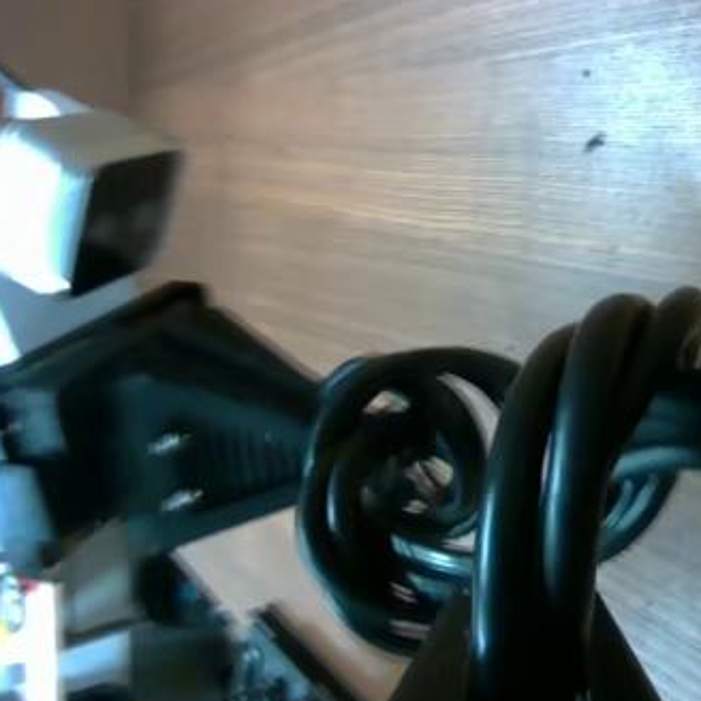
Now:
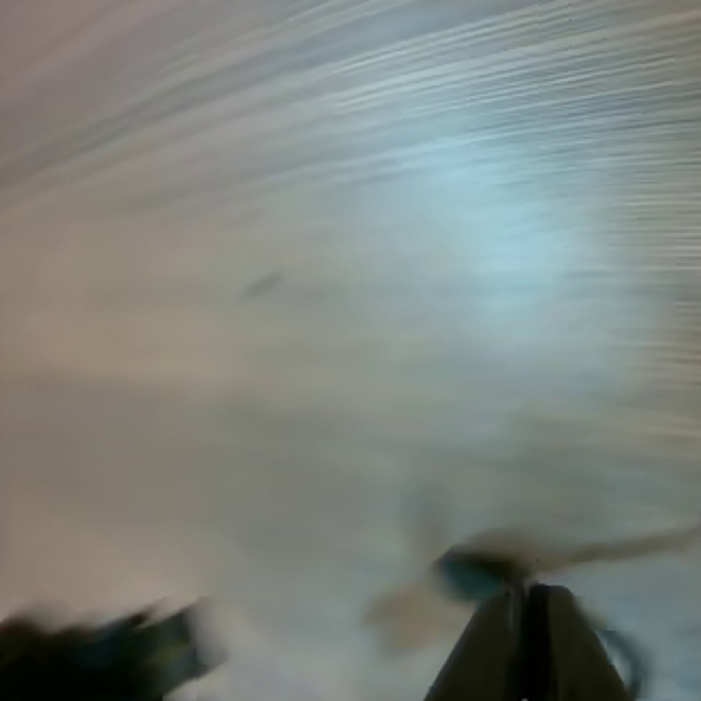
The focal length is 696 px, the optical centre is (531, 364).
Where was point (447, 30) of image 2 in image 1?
out of view
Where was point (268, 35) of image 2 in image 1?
out of view
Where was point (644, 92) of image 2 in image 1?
out of view
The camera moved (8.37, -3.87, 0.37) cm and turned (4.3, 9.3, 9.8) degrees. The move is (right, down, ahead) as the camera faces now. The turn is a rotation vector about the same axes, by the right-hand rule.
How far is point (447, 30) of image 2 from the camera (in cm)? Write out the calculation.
Match in image 1: out of view, so can't triangulate
Depth by eye: about 26.2 cm
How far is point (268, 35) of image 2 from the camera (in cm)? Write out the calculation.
Match in image 1: out of view, so can't triangulate
Depth by eye: about 32.0 cm
